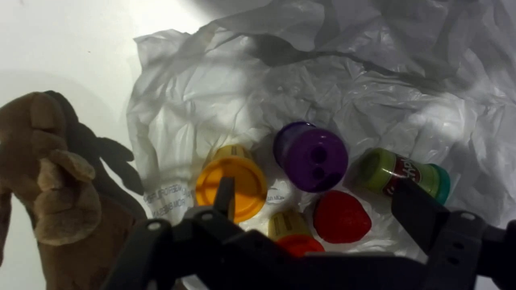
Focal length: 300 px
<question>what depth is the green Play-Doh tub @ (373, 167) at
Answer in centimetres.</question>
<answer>The green Play-Doh tub @ (373, 167) sits about 24.2 centimetres away.</answer>
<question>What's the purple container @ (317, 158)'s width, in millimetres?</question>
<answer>I'd say 43 millimetres.</answer>
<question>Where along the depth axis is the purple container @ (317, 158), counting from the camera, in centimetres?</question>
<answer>Around 19.7 centimetres.</answer>
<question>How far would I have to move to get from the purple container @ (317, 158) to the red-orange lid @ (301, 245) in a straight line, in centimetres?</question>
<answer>About 7.7 centimetres apart.</answer>
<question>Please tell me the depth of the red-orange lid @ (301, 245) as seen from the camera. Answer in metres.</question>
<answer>Depth: 0.230 metres.</answer>
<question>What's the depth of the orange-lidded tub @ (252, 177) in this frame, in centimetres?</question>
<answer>Around 21.0 centimetres.</answer>
